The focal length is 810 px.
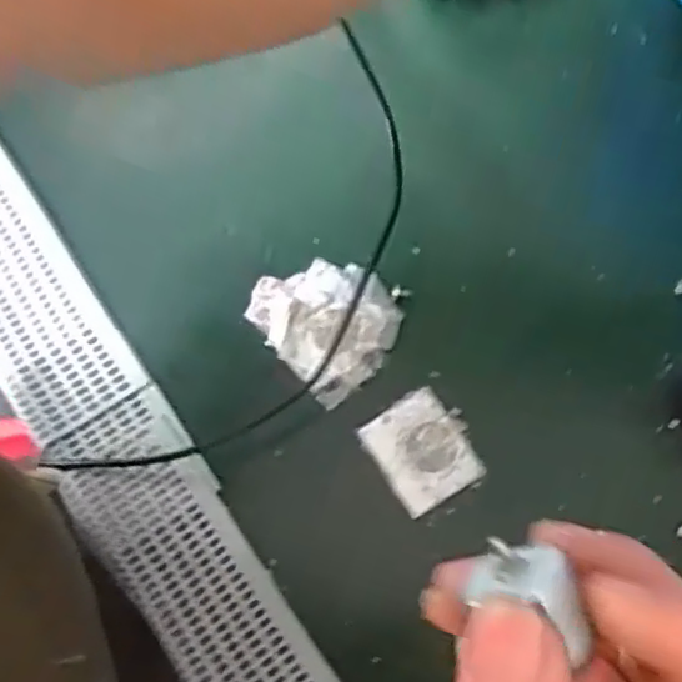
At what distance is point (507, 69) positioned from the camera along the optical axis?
0.409 meters

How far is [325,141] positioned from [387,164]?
42 mm

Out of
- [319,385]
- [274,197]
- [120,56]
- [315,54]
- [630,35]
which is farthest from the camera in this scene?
[274,197]

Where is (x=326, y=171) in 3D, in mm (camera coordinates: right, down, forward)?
(-5, -105, 561)

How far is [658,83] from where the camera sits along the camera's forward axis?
0.392 m

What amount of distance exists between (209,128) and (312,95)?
75 millimetres

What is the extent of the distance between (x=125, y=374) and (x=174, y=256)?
9.38 inches

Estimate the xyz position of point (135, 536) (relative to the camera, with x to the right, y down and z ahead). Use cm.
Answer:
(-8.4, 8.3, 34.5)

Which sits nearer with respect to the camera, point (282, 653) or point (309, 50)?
point (282, 653)

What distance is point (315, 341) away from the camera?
1.198 feet

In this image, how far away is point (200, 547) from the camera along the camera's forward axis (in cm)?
34.0

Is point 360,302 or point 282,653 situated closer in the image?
point 282,653

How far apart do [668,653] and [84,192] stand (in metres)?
0.543

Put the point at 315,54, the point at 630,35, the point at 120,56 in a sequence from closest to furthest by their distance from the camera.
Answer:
the point at 120,56
the point at 630,35
the point at 315,54

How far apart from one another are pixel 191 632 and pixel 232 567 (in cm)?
3.0

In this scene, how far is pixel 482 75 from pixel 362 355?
152 millimetres

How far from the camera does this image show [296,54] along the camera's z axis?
529mm

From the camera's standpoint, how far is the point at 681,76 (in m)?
0.389

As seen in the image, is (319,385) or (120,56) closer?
(120,56)

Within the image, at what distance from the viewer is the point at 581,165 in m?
0.387

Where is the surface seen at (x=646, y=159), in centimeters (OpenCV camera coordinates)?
(14.2, -8.2, 37.7)

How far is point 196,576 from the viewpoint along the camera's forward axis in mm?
335

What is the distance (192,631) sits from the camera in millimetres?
325
